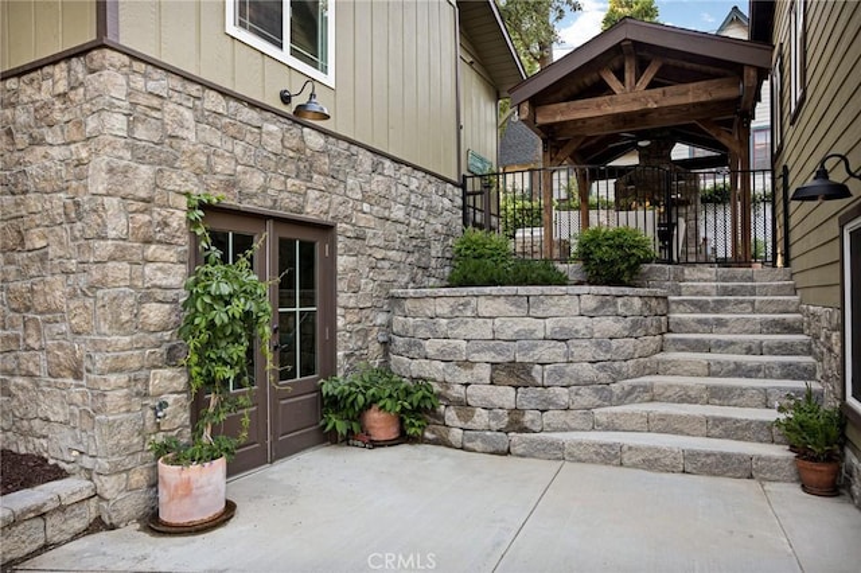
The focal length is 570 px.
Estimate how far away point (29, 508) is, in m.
3.031
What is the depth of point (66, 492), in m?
3.232
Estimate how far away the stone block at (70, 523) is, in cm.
316.5
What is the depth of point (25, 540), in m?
2.938
